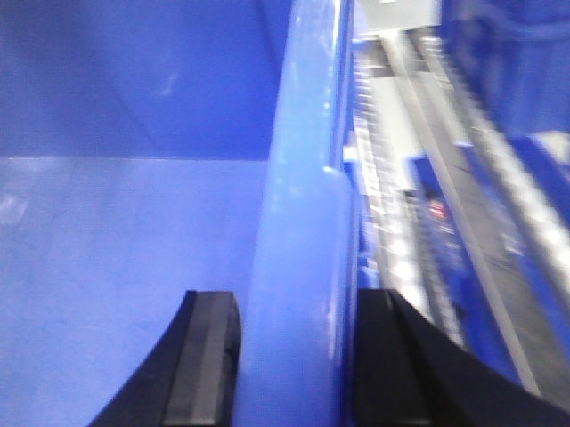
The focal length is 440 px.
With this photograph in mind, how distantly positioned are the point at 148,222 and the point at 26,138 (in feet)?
0.379

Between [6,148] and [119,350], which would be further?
[6,148]

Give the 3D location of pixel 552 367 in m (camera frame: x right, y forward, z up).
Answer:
(0.206, 0.341, -0.130)

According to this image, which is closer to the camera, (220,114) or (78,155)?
(220,114)

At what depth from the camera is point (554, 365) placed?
343mm

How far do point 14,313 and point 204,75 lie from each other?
0.648 ft

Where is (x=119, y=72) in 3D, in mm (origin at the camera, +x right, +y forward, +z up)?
(-100, 265, 77)

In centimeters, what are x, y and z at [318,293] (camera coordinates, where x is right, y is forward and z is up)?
(0.7, 9.4, -2.0)

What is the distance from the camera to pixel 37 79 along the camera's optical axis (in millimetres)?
274

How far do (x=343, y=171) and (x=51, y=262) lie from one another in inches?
10.10

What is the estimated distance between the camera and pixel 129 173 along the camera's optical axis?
12.98 inches

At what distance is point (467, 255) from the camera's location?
1.515ft

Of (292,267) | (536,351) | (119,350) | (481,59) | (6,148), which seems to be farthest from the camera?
(481,59)

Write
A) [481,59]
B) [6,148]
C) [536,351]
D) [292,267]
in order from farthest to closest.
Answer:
[481,59], [536,351], [6,148], [292,267]

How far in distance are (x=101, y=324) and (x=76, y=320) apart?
18 mm

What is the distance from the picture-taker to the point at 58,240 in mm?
308

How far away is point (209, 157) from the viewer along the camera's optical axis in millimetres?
327

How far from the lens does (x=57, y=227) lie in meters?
0.314

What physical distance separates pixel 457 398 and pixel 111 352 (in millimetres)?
237

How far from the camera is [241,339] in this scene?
9.5 cm

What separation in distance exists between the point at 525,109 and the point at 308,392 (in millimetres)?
618

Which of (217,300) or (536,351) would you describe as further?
(536,351)

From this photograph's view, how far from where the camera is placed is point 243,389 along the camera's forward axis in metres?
0.085
